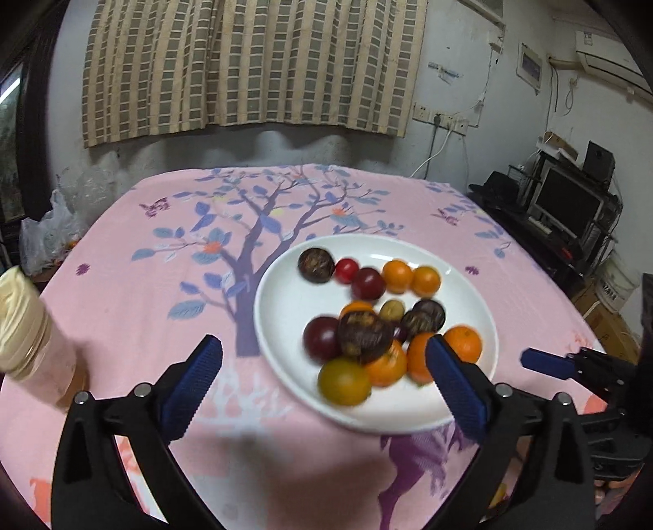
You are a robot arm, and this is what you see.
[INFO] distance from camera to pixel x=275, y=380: 0.20 m
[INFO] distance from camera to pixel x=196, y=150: 0.87 m
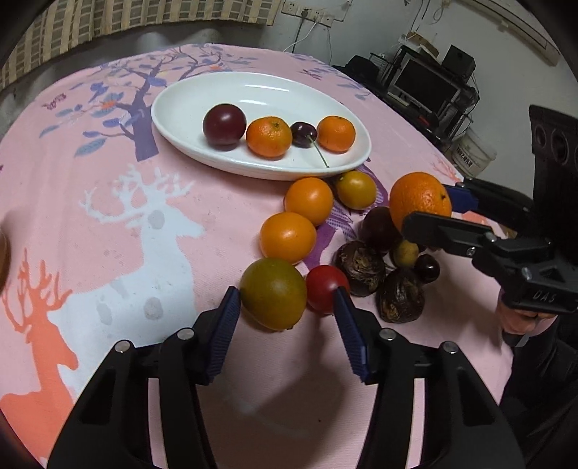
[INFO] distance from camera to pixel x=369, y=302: 0.15 m
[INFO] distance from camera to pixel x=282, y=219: 0.14 m
